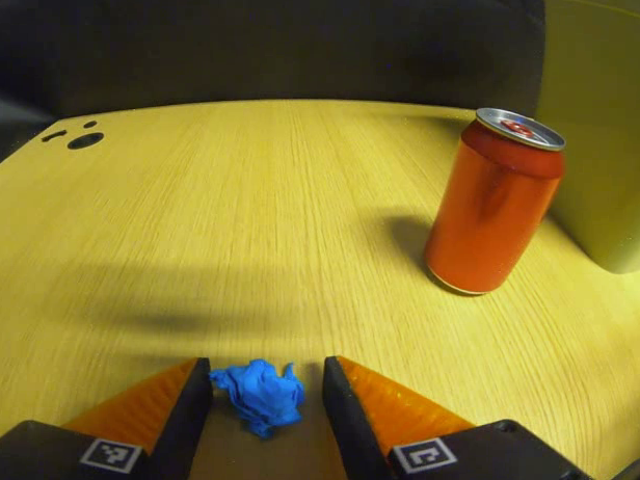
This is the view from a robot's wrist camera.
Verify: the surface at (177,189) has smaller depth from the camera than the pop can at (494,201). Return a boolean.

False

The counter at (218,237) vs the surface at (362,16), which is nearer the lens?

The counter at (218,237)

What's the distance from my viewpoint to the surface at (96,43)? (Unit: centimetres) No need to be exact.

~30 centimetres

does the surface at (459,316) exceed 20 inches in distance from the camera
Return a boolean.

False

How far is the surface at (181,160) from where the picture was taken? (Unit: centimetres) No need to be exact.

~31 centimetres

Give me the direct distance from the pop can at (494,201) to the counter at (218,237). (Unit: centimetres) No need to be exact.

~18 centimetres

